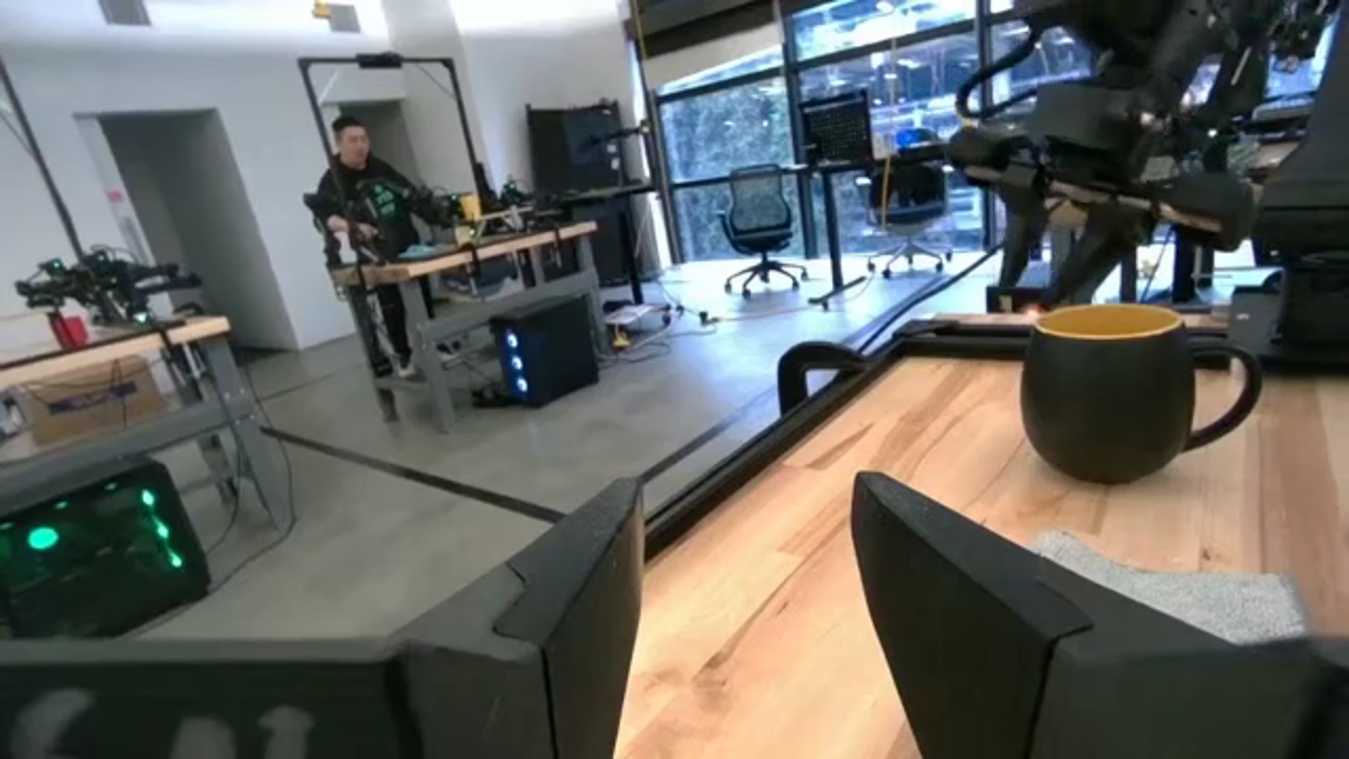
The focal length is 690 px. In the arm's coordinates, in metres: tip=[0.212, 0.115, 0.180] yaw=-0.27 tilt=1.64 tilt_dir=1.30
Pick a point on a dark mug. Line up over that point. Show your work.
Dark mug: at (1107, 376)
Going straight down, the gripper lands: below the picture
Offset right in the picture ≈ 0.245 m
Offset up in the picture ≈ 0.315 m
Picture right, in the arm's axes = (cos(yaw), sin(yaw)) = (cos(-0.27), sin(-0.27)) = (0.964, -0.267)
Picture up, in the arm's axes = (-sin(yaw), cos(yaw)) = (0.267, 0.964)
Move = offset right × picture right + offset up × picture up = 0.245 × (0.964, -0.267) + 0.315 × (0.267, 0.964) = (0.320, 0.238) m
New position = tip + move = (0.212, 0.115) + (0.320, 0.238) = (0.532, 0.353) m
Length of the move = √(0.320² + 0.238²) = 0.399 m
Lined up before moving (within 0.02 m)? 0.399 ≥ 0.02, so no
